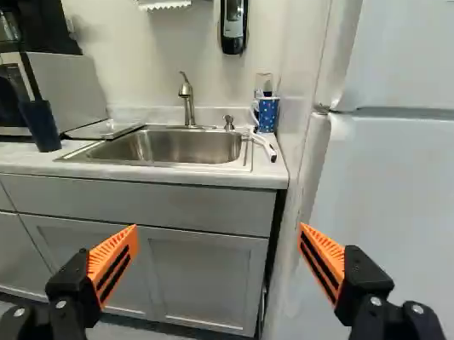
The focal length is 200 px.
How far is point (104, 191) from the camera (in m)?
0.61
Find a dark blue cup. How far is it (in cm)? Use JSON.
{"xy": [40, 124], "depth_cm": 65.8}
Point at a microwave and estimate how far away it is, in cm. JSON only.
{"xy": [69, 92], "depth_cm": 84.8}
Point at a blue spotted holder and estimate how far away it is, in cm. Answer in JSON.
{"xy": [267, 113], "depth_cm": 84.9}
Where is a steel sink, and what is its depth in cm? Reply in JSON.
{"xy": [180, 147], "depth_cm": 98.5}
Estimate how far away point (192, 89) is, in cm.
101.9
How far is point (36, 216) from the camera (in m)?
0.71
